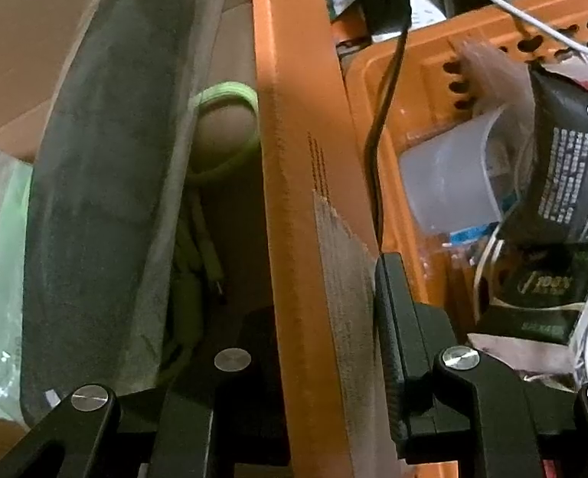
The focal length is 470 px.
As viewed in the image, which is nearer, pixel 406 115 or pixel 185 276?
pixel 185 276

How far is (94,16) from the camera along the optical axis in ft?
0.599

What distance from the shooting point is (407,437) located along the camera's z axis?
73mm

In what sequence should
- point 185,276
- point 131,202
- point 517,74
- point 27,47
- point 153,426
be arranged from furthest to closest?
point 27,47 > point 517,74 > point 185,276 > point 131,202 > point 153,426

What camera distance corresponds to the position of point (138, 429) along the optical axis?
7.5 cm

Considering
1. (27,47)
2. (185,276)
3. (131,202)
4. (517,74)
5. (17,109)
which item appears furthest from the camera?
(17,109)

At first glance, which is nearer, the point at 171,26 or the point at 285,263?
the point at 285,263

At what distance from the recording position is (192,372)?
85 millimetres

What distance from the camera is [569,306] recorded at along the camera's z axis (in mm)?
193

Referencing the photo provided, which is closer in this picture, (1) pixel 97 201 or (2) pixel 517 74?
(1) pixel 97 201

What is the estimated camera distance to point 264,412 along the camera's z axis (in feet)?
0.266

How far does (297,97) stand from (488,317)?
0.165 meters

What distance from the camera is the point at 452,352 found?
3.30 inches

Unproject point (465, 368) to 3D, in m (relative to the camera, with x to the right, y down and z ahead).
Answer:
(0.030, 0.024, 0.079)

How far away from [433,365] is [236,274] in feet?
0.392

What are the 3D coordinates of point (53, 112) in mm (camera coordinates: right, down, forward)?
(-107, -50, 182)

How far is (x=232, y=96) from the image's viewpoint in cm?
21.9

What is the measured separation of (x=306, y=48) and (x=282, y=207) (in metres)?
0.066

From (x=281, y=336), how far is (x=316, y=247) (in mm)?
22

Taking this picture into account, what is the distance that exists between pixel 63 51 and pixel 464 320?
0.996 feet

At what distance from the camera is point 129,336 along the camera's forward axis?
14.7cm

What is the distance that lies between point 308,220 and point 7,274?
0.178 m

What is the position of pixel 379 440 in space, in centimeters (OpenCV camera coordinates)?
(1.8, 4.8, 10.2)
